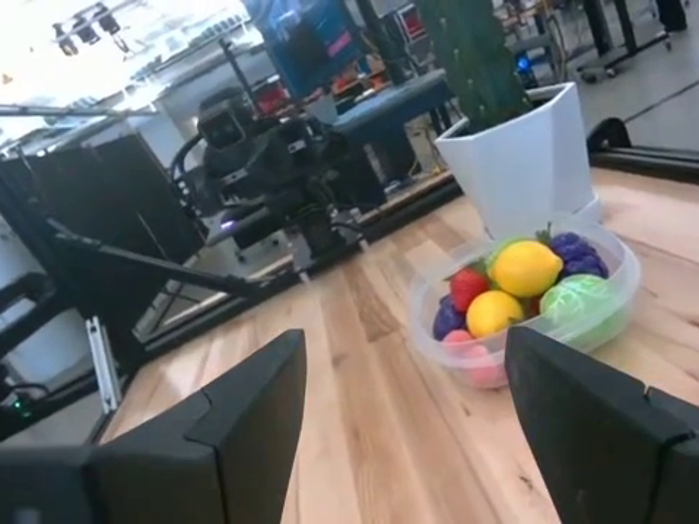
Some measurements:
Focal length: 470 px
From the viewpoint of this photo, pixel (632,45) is 431.2 cm away.
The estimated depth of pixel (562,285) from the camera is 33.4 cm.
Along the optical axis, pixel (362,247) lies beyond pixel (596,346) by 42.9 cm.
